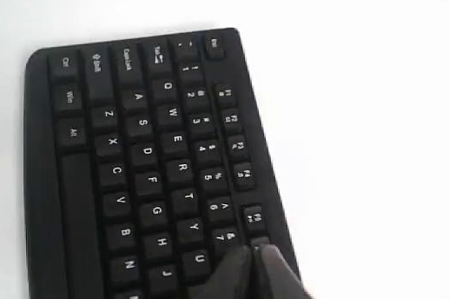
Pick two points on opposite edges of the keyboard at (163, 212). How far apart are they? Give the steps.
True span ≈ 14.3 cm
Opposite edges: (26, 228), (280, 200)
Span in the image = √((280 - 26)² + (228 - 200)²) = 256 px
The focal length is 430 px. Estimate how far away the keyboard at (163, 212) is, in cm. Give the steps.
Distance from the camera = focal length × true span / span in the image = 430 × 14.3 / 256 = 24.0 cm
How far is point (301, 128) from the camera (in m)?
0.293
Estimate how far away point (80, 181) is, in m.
0.243
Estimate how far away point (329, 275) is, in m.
0.267
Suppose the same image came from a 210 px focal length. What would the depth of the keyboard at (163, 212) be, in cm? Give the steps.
Distance from the camera = focal length × true span / span in the image = 210 × 14.3 / 256 = 11.7 cm
